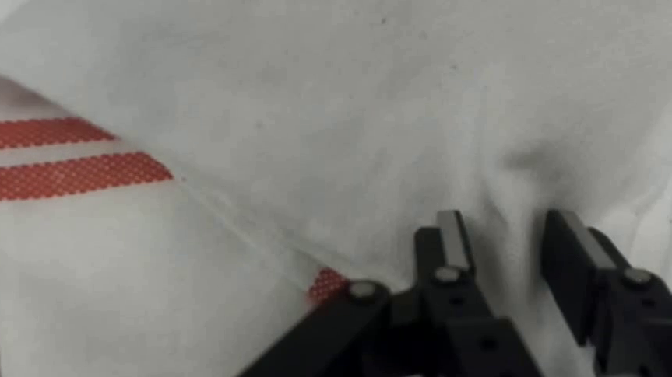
Next: point (406, 30) or point (448, 305), which is closer to the camera?
Options: point (448, 305) | point (406, 30)
-> point (448, 305)
Please tell me the depth of the white towel at pixel (369, 100) as seen from the camera.
Options: 10.2 inches | 6.7 inches
-> 6.7 inches
Could you estimate how far point (248, 260) is from the camera?
Options: 3.7 inches | 2.0 inches | 6.8 inches | 12.5 inches
-> 6.8 inches
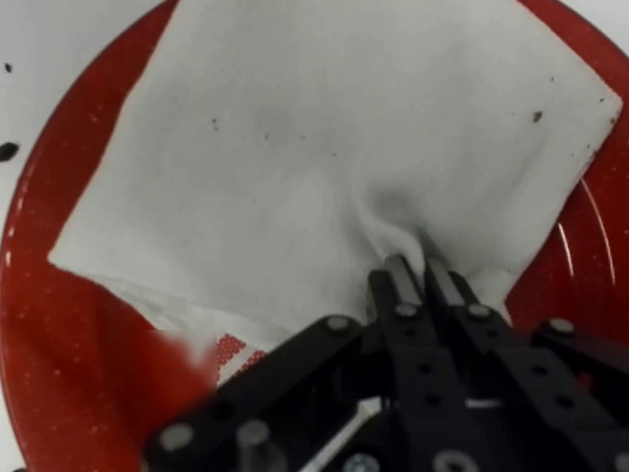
Next: the towel at pixel (310, 151) or point (86, 48), which is closer to the camera?
Options: the towel at pixel (310, 151) | point (86, 48)
-> the towel at pixel (310, 151)
Please tell me the depth of point (534, 117) as seen from the camera.
Options: 6.6 inches | 3.5 inches
-> 6.6 inches
Could you estimate how far point (121, 96) is from the camera?
Options: 0.8 inches | 7.0 inches | 1.6 inches | 3.4 inches
-> 7.0 inches
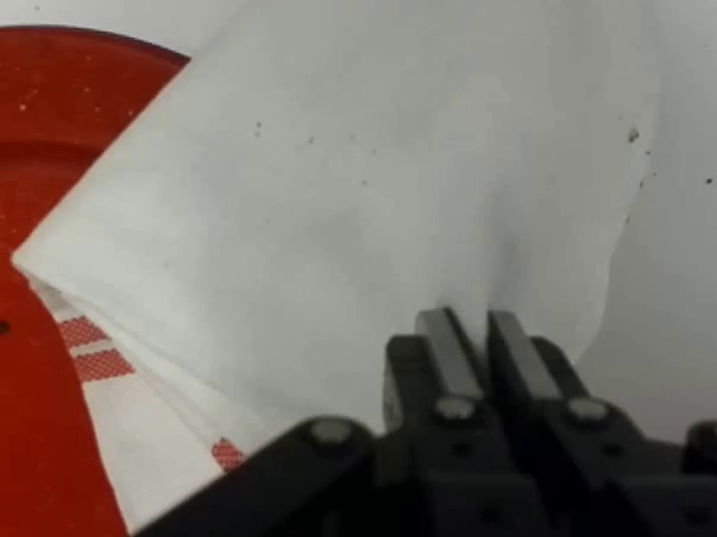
Next: point (274, 471) or point (230, 2), which is closer to the camera?
Options: point (274, 471) | point (230, 2)
-> point (274, 471)
Please tell me the depth of point (703, 529) as seen from the camera.
Options: 0.5 inches | 3.9 inches | 2.0 inches | 1.0 inches
-> 3.9 inches
Could you estimate how far point (473, 298) is from the camera?
Options: 6.7 inches | 3.6 inches
-> 6.7 inches
